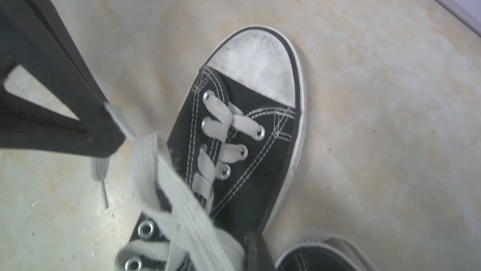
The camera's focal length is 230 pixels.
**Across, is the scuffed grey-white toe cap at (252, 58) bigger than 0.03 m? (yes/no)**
yes

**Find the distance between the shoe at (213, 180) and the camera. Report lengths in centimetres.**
14.5

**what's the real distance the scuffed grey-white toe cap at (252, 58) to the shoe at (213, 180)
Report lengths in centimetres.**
8.1

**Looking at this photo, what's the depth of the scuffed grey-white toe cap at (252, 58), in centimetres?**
16.4

